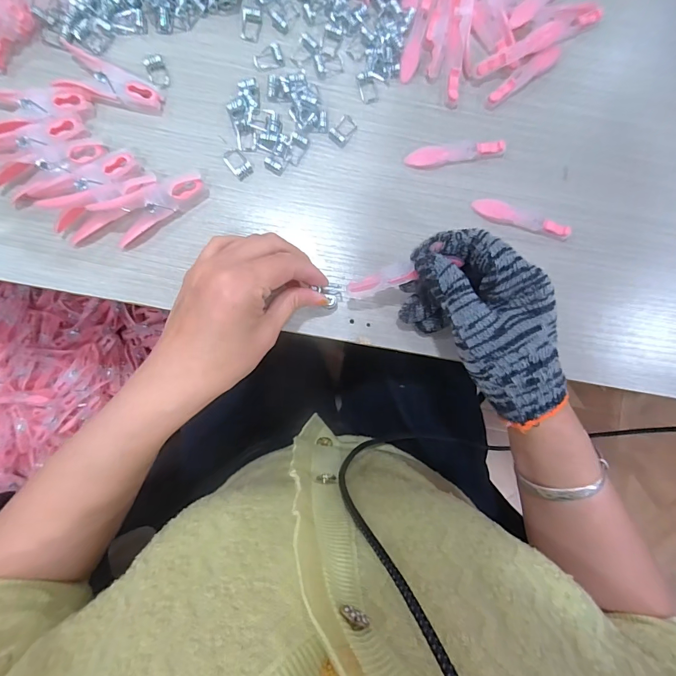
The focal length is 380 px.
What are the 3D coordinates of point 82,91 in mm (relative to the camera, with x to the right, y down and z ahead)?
(-193, -187, 287)

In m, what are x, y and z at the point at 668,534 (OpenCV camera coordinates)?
(0.882, 0.524, 1.013)

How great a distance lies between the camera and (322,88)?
300 millimetres

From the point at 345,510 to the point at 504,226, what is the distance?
244 millimetres

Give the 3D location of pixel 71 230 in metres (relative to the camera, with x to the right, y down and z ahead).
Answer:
(-0.205, -0.082, 0.292)

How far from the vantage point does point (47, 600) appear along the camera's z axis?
0.796 ft

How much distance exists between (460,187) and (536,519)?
0.879ft

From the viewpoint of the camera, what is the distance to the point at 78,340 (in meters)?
0.67

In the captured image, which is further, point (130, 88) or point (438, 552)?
point (130, 88)

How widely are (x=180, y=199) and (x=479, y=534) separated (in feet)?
1.01

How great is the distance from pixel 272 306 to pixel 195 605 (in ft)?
0.54

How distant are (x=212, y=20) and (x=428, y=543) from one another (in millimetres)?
408

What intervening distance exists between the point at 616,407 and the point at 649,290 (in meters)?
0.94

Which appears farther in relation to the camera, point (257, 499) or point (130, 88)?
point (130, 88)

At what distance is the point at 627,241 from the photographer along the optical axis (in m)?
0.30

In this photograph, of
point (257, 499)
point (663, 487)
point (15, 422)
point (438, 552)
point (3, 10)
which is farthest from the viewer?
point (663, 487)

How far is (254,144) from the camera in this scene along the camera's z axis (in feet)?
0.98

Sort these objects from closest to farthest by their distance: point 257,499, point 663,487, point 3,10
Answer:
point 257,499 → point 3,10 → point 663,487

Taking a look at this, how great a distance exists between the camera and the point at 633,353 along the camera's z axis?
1.001ft

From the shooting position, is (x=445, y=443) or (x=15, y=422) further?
(x=15, y=422)

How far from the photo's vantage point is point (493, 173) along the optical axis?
30.4cm

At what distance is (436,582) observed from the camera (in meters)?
0.19

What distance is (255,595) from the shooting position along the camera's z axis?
17.9 cm
